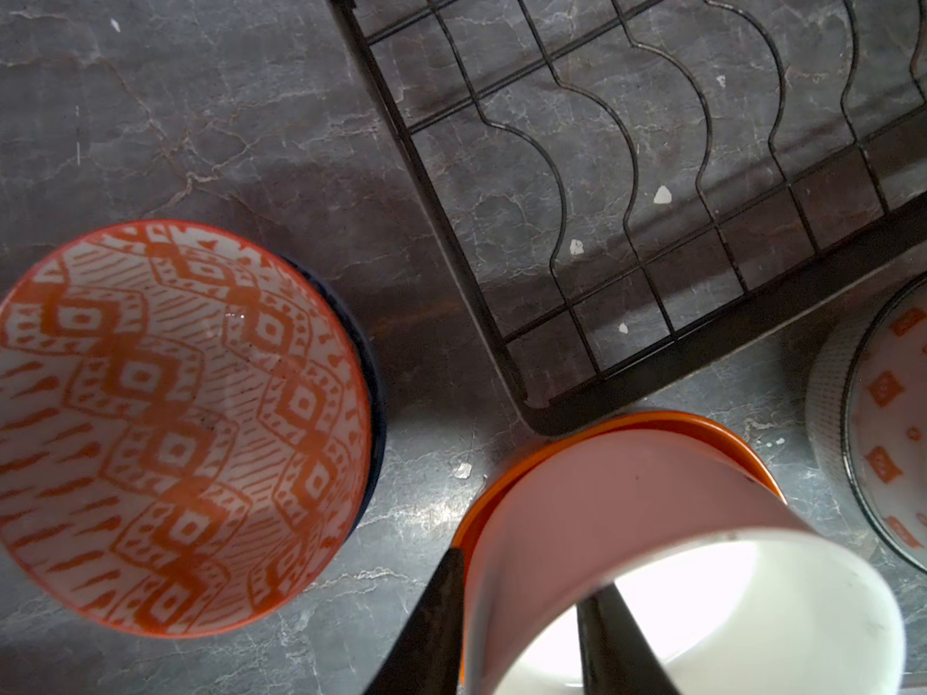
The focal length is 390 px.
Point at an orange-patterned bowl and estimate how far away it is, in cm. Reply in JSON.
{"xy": [171, 397], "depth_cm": 15.4}
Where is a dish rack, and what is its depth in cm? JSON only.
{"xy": [545, 102], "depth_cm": 18.7}
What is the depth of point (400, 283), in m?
0.187
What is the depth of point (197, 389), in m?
0.157
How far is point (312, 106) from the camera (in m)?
0.184
